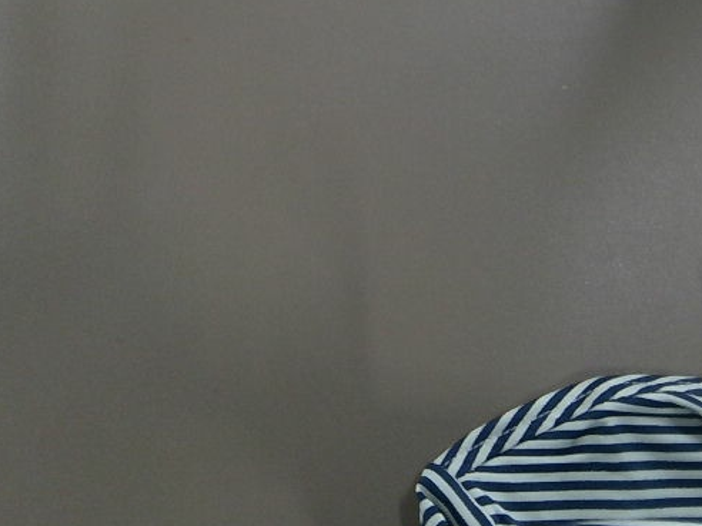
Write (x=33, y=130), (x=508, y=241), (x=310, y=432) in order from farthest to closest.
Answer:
(x=33, y=130), (x=508, y=241), (x=310, y=432)

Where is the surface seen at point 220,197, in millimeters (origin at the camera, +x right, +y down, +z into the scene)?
(-53, -27, 270)

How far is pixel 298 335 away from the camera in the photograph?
0.823ft

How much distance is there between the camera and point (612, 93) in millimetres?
279

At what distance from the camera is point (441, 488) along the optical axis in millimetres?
224

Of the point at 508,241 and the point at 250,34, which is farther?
the point at 250,34

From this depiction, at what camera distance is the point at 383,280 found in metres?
0.256

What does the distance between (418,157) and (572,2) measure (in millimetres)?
105

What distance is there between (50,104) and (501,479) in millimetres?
238

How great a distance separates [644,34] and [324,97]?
5.63 inches

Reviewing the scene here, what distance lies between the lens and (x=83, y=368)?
25.0cm

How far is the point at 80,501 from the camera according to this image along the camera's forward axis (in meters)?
0.235

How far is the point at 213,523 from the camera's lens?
0.758 ft

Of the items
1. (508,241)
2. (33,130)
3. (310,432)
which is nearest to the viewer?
(310,432)

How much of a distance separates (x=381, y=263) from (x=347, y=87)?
0.266 feet

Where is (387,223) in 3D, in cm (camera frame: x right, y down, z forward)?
(1.4, -1.6, 26.4)

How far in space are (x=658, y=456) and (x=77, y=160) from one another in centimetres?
25.1

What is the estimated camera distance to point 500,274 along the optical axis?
0.256m

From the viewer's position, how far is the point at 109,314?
0.256 meters

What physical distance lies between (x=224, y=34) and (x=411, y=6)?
0.085m

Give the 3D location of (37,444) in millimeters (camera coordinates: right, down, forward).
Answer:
(-113, 65, 242)

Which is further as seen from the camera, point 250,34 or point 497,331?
point 250,34
